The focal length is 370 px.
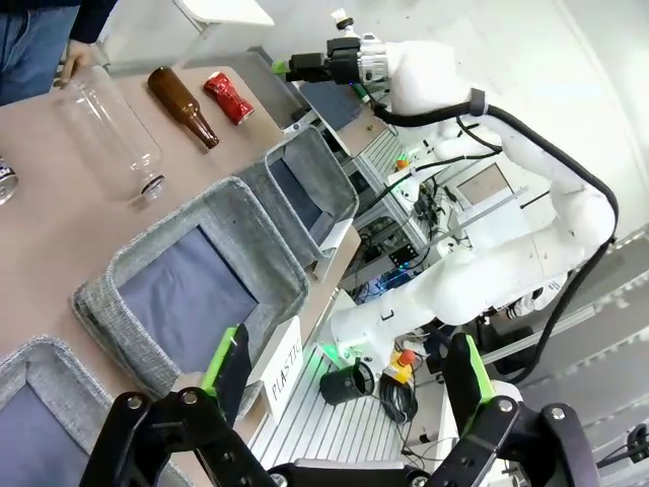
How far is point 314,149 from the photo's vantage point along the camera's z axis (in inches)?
33.30

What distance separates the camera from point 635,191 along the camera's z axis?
7.254ft

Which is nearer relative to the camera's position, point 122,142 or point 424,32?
point 122,142

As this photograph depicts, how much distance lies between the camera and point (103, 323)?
1.100 ft

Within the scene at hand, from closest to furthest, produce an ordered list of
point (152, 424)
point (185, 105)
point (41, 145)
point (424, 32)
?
point (152, 424)
point (41, 145)
point (185, 105)
point (424, 32)

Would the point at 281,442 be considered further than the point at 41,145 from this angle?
Yes

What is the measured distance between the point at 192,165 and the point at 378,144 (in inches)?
64.82

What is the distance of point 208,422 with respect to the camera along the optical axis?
89 millimetres

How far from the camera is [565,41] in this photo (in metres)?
2.02

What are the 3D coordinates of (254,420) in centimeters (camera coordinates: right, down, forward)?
(-10.3, 25.0, 48.9)

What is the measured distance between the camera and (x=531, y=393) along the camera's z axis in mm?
2261

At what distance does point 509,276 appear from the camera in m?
0.66

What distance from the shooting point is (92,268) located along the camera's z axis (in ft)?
1.31

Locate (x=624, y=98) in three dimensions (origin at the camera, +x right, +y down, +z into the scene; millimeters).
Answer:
(2301, -1152, 1967)

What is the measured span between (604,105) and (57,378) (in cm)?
325.5

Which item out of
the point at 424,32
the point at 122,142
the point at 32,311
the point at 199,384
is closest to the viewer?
the point at 199,384

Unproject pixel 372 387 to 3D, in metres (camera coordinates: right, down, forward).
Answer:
(0.111, 0.320, 0.806)

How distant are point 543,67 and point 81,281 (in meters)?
3.02

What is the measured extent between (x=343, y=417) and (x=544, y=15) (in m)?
2.94

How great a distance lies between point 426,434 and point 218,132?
41.09 inches

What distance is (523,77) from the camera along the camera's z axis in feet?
7.55

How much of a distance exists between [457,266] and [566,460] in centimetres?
70.1

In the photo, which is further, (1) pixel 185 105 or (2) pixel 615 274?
(2) pixel 615 274
